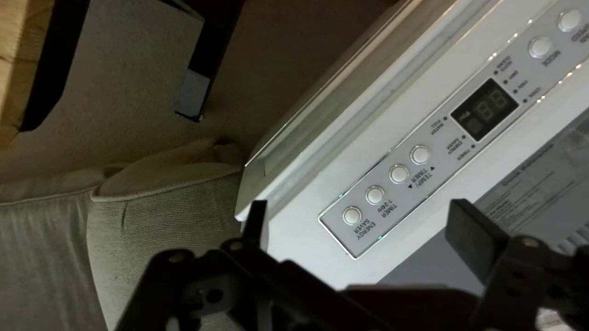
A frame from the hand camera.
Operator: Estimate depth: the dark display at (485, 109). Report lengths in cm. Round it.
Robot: 26 cm
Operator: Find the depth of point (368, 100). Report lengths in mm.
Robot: 286 mm
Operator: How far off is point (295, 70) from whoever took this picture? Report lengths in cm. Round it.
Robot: 108 cm
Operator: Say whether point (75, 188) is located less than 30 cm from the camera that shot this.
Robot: no
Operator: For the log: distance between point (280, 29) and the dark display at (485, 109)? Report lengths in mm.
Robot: 903 mm
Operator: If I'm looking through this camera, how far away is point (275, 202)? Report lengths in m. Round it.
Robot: 0.31 m
